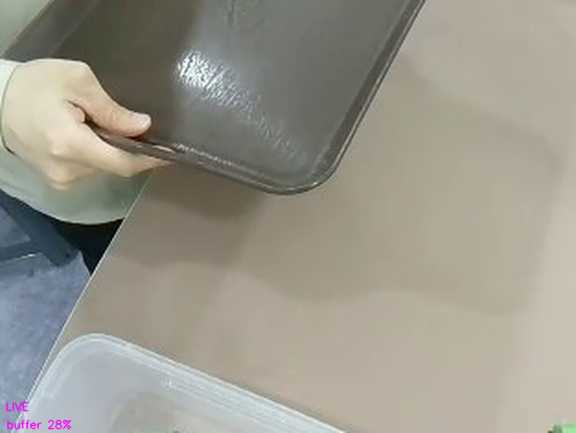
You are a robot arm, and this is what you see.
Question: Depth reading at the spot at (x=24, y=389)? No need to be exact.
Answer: Looking through the camera, the spot at (x=24, y=389) is about 149 centimetres away.

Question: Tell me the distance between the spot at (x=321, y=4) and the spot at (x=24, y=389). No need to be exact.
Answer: distance from the spot at (x=321, y=4) to the spot at (x=24, y=389) is roughly 131 centimetres

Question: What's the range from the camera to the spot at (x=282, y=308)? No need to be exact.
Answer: From the lens, the spot at (x=282, y=308) is about 59 centimetres away.

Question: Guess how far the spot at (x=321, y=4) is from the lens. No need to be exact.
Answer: The camera sees the spot at (x=321, y=4) at a depth of 52 centimetres.

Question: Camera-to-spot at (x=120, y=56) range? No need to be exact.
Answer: Relative to the camera, the spot at (x=120, y=56) sits at a depth of 52 centimetres.

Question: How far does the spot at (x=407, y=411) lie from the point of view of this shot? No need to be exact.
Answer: The distance from the camera to the spot at (x=407, y=411) is 53 centimetres.

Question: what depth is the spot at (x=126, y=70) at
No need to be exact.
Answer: The spot at (x=126, y=70) has a depth from the camera of 51 centimetres.

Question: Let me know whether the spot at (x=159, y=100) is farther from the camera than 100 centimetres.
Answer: no

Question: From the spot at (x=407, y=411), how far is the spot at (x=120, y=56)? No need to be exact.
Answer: Between the spot at (x=407, y=411) and the spot at (x=120, y=56), the distance is 38 centimetres.

